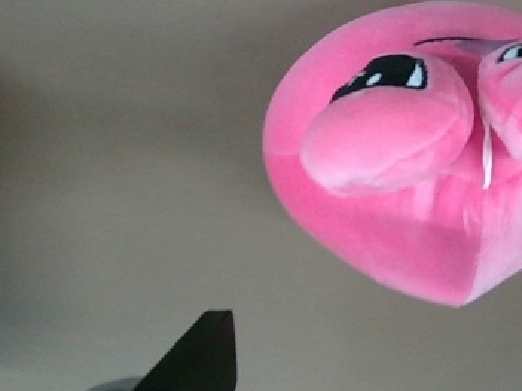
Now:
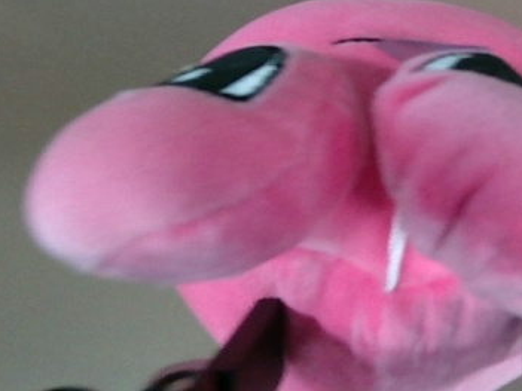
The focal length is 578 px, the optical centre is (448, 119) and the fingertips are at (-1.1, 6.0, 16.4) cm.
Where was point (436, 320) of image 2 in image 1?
[513, 201]
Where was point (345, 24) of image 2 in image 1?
[418, 30]
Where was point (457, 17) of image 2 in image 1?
[483, 13]
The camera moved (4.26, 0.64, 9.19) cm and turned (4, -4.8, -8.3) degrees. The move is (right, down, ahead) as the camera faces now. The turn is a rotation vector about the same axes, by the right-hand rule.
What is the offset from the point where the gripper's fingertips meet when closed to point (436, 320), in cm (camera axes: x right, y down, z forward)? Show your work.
Match in image 1: (513, 201)
Lens distortion: small
With the camera's turn undone = (513, 201) rotated by (-4, 4.8, 8.3) degrees = (548, 256)
Disparity in x = 548 - 436 = 112 px
Pixels from centre = 548 - 448 = 100 px
Depth = (focal length * move right - pixels from centre * move ahead) / disparity = (578 * 4.26 - 100 * 9.19) / 112 = (2462.28 - 919) / 112 = 1543.28 / 112 = 13.8 cm
Right of the camera = (x - centre x) * depth / focal length = (436 - 448) * 13.8 / 578 = -0.3 cm
Down from the camera = (y - centre y) * depth / focal length = (320 - 119) * 13.8 / 578 = 4.8 cm
From the fingertips = (right, down, depth) - fingertips = (-0.3, 4.8, 13.8) - (-1.1, 6.0, 16.4) = (0.8, -1.2, -2.6) cm
Between the fingers? maybe
